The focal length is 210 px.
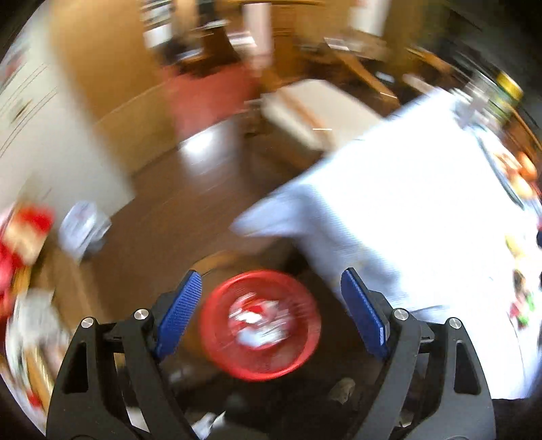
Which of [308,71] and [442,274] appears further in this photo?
[308,71]

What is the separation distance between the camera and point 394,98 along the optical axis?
0.707 meters

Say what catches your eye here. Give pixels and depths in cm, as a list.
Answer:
- desk (423, 210): 23.8 cm

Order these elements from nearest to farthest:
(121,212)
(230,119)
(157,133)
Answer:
1. (121,212)
2. (157,133)
3. (230,119)

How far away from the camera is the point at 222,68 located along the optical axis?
7.959ft

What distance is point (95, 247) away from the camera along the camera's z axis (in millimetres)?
875

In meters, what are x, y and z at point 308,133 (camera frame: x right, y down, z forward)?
(0.132, -0.294, 0.684)

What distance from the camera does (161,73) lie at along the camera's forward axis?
97.0 cm

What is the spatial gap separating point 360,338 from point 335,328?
0.141 meters

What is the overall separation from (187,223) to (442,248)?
107.6 cm

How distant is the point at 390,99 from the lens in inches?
27.82

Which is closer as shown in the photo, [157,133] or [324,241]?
[324,241]

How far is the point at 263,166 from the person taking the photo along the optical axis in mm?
1250

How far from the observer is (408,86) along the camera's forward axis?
1391mm

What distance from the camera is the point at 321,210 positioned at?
0.761ft

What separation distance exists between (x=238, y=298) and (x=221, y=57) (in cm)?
337.0

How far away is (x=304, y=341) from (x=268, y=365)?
89 mm

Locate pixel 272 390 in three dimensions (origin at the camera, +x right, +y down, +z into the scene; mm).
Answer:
(4, 749, 667)
